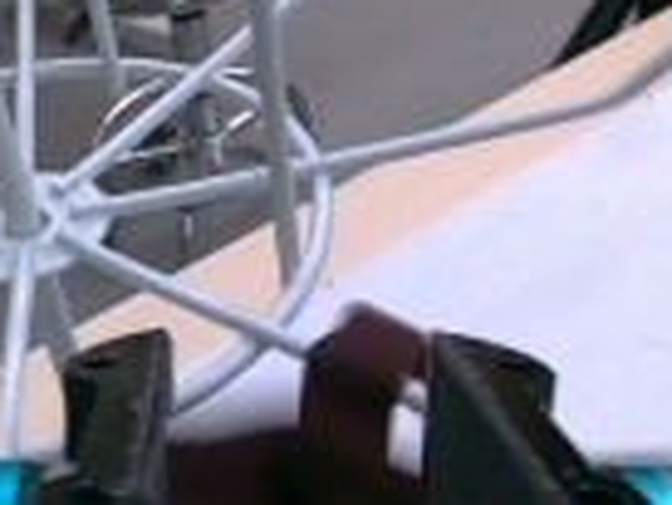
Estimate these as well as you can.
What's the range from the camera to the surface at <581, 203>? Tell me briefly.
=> Approximately 0.505m.
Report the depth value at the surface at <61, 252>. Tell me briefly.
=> It's about 0.171m away.
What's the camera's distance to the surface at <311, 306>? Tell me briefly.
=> 0.460m, roughly.
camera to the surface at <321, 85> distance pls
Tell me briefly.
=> It's roughly 1.985m from the lens.
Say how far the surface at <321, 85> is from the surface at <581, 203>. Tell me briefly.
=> Looks like 1.512m.
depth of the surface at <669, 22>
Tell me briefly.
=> Roughly 0.662m from the viewpoint.
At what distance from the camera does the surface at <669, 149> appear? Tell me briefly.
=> Roughly 0.535m.
